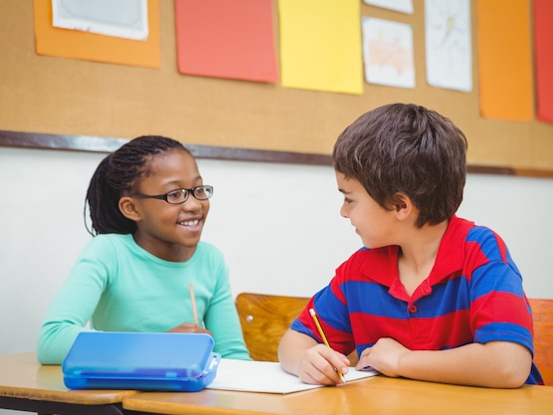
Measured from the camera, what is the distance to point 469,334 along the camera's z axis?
1.23 meters

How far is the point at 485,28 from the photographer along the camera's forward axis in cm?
287

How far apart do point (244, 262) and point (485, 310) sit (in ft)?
4.03

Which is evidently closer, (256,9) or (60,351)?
(60,351)

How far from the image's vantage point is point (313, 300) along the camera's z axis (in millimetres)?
1455

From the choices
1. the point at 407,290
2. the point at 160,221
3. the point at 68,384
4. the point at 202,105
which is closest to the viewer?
the point at 68,384

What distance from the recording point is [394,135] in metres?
1.26

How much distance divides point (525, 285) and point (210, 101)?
1.42m

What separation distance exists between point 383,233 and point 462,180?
155mm

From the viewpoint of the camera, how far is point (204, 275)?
183cm

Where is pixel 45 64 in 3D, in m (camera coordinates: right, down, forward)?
(-0.56, -0.35, 1.94)

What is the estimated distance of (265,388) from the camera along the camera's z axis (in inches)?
41.4

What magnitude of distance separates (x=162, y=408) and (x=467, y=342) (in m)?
0.52

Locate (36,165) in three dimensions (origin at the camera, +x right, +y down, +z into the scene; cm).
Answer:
(-58, -10, 193)

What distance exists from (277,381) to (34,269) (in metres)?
1.01

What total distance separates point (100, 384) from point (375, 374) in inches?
16.3

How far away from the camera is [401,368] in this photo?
1.17m

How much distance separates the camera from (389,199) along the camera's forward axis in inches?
50.4

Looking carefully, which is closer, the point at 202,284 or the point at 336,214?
the point at 202,284

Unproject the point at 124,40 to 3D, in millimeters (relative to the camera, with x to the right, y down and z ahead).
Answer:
(-391, -431, 2049)

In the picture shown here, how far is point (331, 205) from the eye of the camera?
250cm

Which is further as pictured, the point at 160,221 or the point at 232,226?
the point at 232,226

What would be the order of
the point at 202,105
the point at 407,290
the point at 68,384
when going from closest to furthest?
the point at 68,384, the point at 407,290, the point at 202,105
